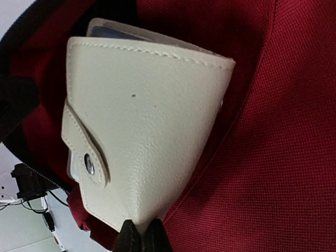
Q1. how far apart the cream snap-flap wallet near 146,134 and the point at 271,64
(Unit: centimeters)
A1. The distance is about 5.5 centimeters.

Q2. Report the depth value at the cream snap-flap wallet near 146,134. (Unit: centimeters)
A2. Maybe 7.6 centimeters.

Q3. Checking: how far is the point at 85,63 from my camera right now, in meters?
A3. Somewhere near 0.084 meters.

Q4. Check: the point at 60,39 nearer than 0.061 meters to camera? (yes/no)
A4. No

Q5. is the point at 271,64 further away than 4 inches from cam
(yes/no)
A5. No

